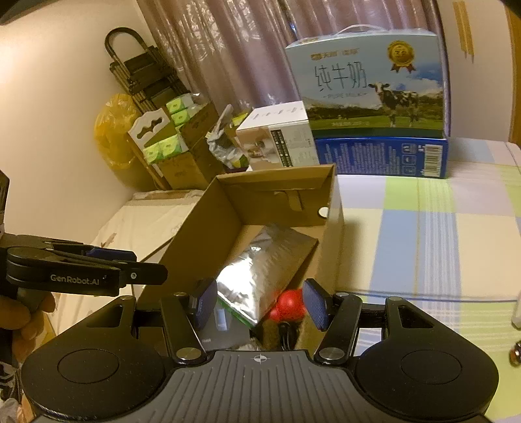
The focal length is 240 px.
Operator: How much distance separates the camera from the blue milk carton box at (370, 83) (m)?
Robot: Roughly 0.335 meters from the viewpoint.
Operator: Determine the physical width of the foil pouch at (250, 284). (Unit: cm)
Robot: Maybe 7.8 centimeters.
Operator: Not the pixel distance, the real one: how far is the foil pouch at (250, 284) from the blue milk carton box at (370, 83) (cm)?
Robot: Roughly 37.9 centimeters.
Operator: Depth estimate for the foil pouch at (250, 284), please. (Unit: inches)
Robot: It's roughly 12.4 inches from the lens.
